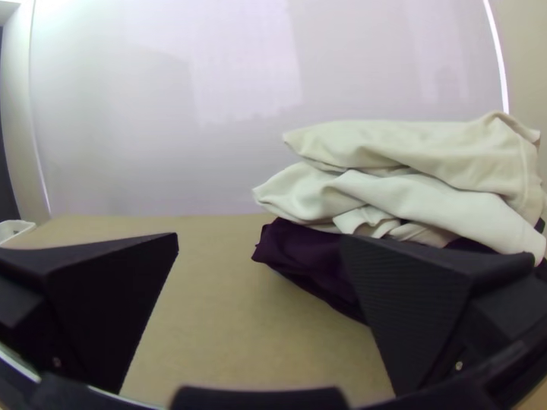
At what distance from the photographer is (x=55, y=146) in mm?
825

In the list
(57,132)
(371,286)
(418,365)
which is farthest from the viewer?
(57,132)

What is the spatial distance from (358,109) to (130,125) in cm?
68.6

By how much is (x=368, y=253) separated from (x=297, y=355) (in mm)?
181

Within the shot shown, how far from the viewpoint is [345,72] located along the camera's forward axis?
22.14 inches

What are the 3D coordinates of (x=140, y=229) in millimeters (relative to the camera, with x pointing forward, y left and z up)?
(562, 314, -66)

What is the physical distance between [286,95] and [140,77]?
459 mm

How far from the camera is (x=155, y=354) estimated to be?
8.69 inches

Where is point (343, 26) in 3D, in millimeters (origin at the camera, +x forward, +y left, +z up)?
(518, -181, 433)

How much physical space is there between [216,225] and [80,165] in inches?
28.42

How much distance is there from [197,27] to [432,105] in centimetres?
67.0

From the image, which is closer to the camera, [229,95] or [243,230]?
[243,230]

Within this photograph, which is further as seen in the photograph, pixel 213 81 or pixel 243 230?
pixel 213 81

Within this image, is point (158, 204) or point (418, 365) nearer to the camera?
point (418, 365)

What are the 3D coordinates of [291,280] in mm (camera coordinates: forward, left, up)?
(334, -24, -100)

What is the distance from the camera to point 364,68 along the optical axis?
55.0 centimetres

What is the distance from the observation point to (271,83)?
1.984 feet

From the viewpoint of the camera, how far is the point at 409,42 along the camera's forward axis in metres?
0.499

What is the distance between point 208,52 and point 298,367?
27.90 inches

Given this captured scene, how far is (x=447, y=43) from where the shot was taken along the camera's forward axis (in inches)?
18.67

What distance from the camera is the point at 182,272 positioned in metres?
0.379

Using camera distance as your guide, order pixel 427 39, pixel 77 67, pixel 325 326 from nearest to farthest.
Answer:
1. pixel 325 326
2. pixel 427 39
3. pixel 77 67

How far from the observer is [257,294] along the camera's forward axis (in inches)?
12.43
